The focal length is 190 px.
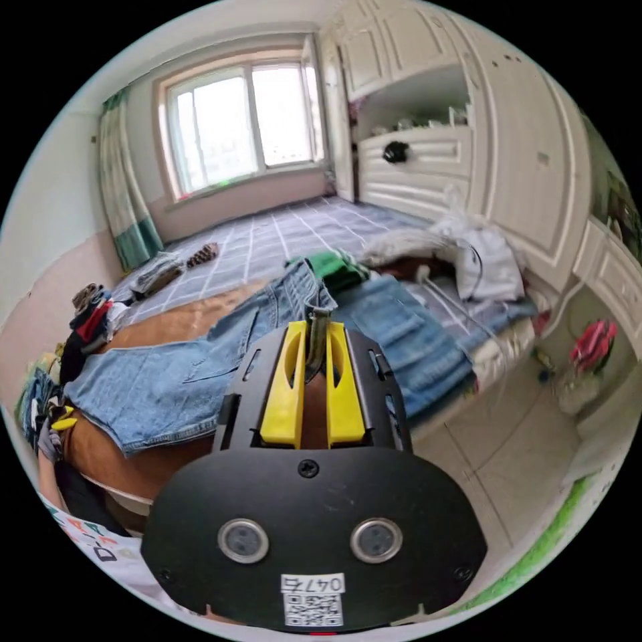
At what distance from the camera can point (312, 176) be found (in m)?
2.063

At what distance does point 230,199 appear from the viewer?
1.938 meters

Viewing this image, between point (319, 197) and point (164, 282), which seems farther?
point (319, 197)

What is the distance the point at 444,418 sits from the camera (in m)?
0.352

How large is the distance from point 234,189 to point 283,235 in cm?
151.8

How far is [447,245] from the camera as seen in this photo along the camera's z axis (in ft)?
1.911

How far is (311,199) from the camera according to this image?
7.213 ft

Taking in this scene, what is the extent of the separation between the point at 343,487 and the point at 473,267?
720mm

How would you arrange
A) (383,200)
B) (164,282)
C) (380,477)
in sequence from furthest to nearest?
(383,200) → (164,282) → (380,477)

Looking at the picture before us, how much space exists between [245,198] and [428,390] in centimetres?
272.5

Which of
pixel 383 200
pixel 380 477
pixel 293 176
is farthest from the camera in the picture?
pixel 293 176

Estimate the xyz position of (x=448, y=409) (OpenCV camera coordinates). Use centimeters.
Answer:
(28.8, 19.5, 35.4)

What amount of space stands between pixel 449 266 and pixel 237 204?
2.510 meters

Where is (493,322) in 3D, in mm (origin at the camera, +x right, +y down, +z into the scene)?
(583, -9, 491)

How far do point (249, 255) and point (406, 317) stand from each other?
96.0cm

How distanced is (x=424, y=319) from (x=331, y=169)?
8.502ft

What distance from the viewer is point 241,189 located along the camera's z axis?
191.5 cm

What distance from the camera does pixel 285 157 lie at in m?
2.044

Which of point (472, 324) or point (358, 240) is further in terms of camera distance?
point (358, 240)

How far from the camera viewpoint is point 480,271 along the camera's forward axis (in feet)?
1.586

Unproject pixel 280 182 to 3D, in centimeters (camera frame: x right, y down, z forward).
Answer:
(-56.9, -186.6, 200.7)

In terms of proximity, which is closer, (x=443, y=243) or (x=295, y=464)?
(x=295, y=464)

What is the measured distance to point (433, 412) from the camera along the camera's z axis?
0.341 metres
